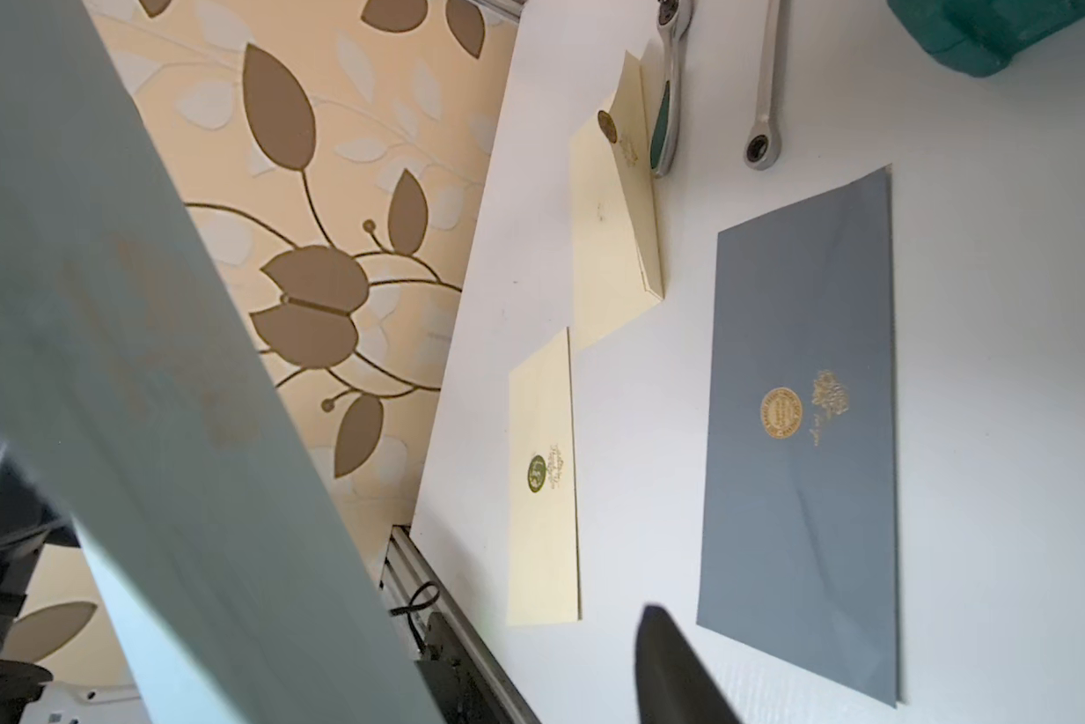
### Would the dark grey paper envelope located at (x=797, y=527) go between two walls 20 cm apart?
Yep.

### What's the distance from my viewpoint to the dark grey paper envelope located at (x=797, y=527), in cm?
Depth: 29.0 cm.

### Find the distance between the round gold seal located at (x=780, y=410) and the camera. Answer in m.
About 0.314 m.

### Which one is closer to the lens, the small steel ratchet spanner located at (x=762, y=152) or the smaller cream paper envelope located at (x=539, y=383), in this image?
The small steel ratchet spanner, I think.

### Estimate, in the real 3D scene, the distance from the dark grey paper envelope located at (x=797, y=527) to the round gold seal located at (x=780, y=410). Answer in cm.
They're about 5.5 cm apart.

